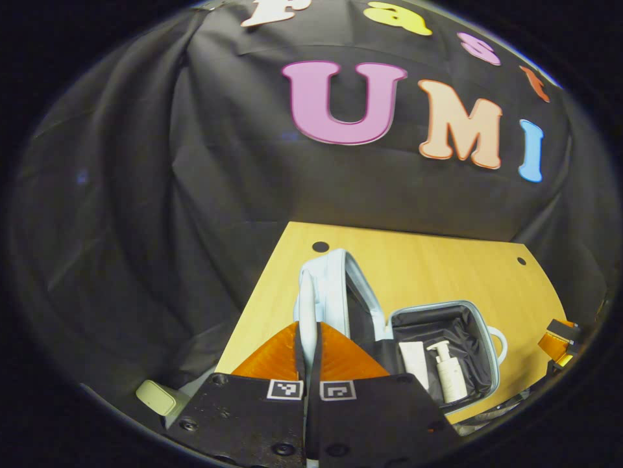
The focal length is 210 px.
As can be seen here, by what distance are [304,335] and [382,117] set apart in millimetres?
576

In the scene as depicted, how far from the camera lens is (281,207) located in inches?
28.13

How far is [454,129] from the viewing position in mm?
430

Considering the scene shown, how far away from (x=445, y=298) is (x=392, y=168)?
17.52 inches

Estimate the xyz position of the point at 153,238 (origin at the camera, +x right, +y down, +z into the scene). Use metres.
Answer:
(-0.504, 0.015, 0.523)

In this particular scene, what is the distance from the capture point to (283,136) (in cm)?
53.5

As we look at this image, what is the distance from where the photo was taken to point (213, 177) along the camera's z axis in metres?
0.629

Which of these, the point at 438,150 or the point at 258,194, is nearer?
the point at 438,150

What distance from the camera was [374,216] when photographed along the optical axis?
0.685 metres

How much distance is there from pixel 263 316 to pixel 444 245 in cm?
64.1

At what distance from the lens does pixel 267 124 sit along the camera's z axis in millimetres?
513

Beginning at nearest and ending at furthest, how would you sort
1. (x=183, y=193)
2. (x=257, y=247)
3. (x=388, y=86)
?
(x=388, y=86), (x=183, y=193), (x=257, y=247)

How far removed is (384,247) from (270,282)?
372mm

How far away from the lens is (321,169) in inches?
23.52

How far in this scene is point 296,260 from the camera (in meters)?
0.601

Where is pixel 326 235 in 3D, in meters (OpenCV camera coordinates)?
(0.051, 0.006, 0.698)

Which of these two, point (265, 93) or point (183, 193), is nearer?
point (265, 93)

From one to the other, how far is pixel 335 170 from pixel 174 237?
1.974 ft

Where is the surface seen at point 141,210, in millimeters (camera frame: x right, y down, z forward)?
(-501, -80, 457)

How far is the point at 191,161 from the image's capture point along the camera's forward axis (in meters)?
0.571

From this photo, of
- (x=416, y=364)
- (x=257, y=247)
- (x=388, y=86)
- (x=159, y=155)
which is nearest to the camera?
(x=416, y=364)

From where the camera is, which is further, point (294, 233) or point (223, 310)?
point (223, 310)

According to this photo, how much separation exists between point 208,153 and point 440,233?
2.905ft
